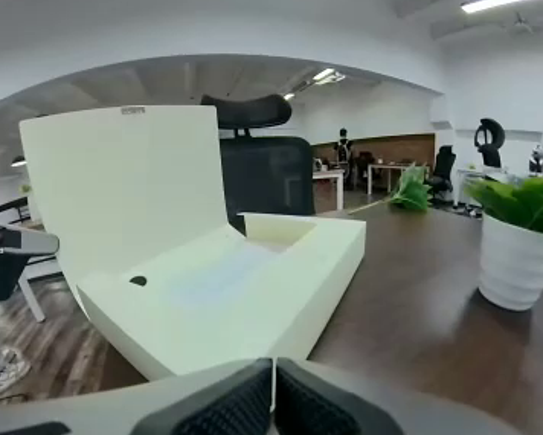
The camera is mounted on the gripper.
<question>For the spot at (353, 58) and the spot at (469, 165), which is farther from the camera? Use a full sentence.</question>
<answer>Comparing the spot at (469, 165) and the spot at (353, 58), the more distant object is the spot at (469, 165).</answer>
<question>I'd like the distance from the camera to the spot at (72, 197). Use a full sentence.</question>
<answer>From the lens, the spot at (72, 197) is about 0.25 m away.</answer>
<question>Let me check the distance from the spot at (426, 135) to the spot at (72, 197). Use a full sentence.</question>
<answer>From the spot at (426, 135) to the spot at (72, 197) it is 5.12 m.</answer>
